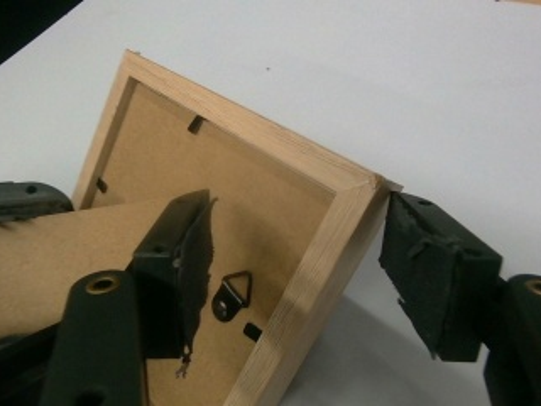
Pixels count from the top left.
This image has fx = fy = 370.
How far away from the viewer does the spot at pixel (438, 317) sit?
Approx. 7.5 centimetres.
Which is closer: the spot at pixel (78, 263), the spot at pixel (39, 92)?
The spot at pixel (78, 263).
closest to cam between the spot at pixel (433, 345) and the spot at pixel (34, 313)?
The spot at pixel (433, 345).
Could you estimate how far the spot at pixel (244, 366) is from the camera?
Approx. 11.7 centimetres.
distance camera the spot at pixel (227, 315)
Approx. 11.9 centimetres.
